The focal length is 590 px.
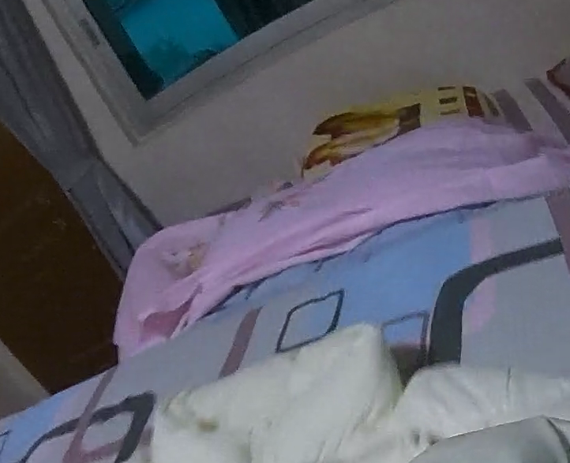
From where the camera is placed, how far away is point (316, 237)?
0.74m

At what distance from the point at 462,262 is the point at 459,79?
1361mm

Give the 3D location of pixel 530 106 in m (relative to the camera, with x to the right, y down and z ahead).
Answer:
(0.611, -0.347, 1.421)

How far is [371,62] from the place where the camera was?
174.0 centimetres

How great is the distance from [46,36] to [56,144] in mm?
391

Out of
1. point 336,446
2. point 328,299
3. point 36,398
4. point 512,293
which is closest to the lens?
point 336,446

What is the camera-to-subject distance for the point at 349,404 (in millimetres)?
352

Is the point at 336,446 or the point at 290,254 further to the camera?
the point at 290,254

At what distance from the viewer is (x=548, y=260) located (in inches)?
16.53

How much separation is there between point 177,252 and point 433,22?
1015mm

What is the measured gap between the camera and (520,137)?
78.3 centimetres

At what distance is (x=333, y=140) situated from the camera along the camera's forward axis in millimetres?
1511

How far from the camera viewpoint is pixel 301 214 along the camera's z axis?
0.81 metres

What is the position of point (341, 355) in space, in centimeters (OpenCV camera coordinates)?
(3.7, 8.3, 38.8)

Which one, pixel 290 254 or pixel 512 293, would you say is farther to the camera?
pixel 290 254

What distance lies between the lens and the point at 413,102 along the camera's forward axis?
1.50 metres

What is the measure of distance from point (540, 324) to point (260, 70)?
158.6 cm

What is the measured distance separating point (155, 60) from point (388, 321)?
1.71 m

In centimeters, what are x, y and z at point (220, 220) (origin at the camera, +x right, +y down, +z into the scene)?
(-13.9, -2.6, 127.1)

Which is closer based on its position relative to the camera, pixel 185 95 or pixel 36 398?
pixel 185 95

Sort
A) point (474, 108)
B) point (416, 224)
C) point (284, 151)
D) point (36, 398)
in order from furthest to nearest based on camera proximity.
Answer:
point (36, 398), point (284, 151), point (474, 108), point (416, 224)

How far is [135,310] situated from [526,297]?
96.9cm

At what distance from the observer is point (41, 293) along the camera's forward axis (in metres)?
2.34
